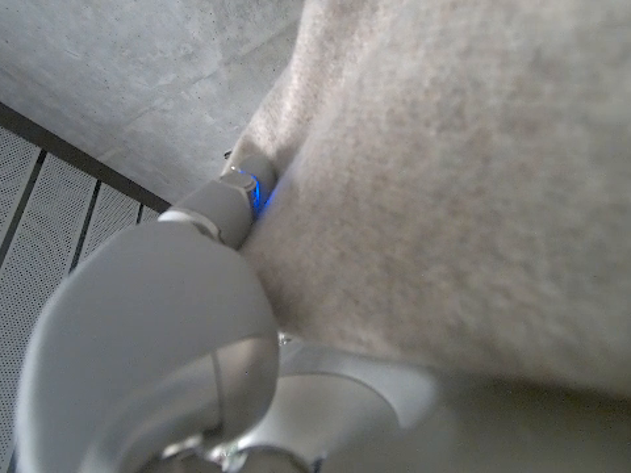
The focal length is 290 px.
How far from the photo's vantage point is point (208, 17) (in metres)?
0.811

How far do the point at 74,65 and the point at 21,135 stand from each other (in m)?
0.357

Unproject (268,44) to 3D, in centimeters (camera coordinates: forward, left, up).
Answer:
(88.6, 14.1, 52.9)

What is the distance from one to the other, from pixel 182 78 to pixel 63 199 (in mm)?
646

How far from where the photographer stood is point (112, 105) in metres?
1.021

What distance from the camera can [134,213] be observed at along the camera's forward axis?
4.488 ft

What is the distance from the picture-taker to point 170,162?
1.295 metres

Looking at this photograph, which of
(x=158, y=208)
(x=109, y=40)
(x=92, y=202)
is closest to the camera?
(x=109, y=40)

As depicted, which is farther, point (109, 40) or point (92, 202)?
point (92, 202)

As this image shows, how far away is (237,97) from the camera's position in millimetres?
1035

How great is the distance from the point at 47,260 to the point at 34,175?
0.946ft

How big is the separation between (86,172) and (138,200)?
241mm

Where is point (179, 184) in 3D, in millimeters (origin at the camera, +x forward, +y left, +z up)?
(1447, 681, 238)

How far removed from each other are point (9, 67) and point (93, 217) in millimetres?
506

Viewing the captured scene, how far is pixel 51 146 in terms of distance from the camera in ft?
3.590

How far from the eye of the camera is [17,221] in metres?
0.958

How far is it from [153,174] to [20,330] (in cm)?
73.6

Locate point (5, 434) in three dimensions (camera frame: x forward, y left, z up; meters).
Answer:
(0.848, 0.947, -0.556)

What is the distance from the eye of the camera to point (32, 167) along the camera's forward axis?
1023mm

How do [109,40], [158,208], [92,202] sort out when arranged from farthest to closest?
[158,208] → [92,202] → [109,40]

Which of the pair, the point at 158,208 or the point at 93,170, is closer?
the point at 93,170

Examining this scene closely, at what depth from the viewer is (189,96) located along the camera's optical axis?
3.331 ft

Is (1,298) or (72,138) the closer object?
(1,298)
